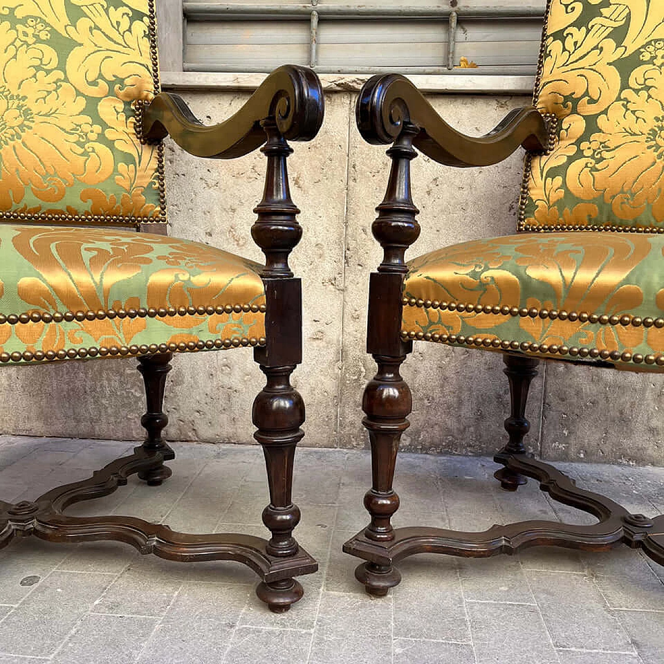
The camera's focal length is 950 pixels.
> Give the depth of the turned wooden leg seen at (278, 466) relative to the camera. In metres, please.
1.42 m
> Between the bun foot seen at (280, 594) and the point at (586, 65), which is at greater depth?
the point at (586, 65)
> How much greater is the camera distance to the point at (565, 191) than to the scrolled armrest seen at (436, 132)? In metres, please.
0.23 m
> What distance separates the point at (663, 151) from the camera? In metres, please.
1.66 m
> Is the point at (128, 308) in excess of 1.8 m from the lens? True or false?
false
> How far would I have to move to get from the turned wooden leg seen at (278, 466) to the bun foot seen at (280, 594) in a straight line? In metres, please.
0.19 m
> Distance from the point at (128, 308) to the scrolled armrest seen at (436, 132)? In metres, please.
0.54 m
